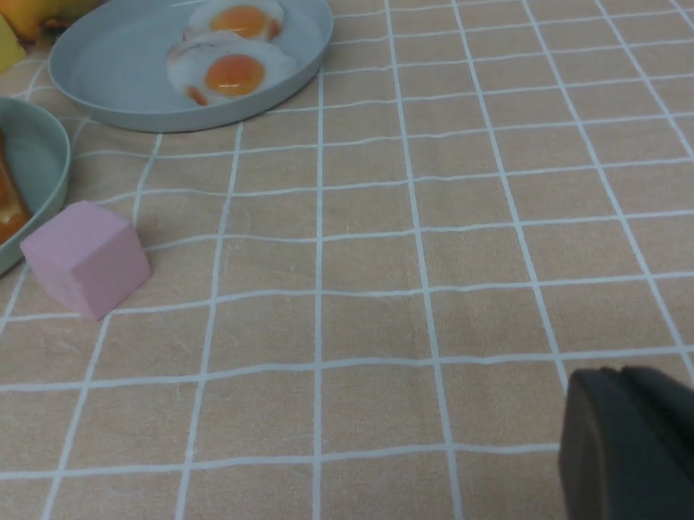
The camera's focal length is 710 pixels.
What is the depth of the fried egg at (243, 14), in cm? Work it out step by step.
Real size ≈ 6.9 cm
Endpoints: (192, 14), (284, 14)
Size in pixels = 284 − 192 = 92 px
Distance = focal length × real size ÷ size in pixels = 710 × 6.9 ÷ 92 = 53.2 cm
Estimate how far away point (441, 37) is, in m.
0.48
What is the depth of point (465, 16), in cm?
49.4
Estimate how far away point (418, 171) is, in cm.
37.4
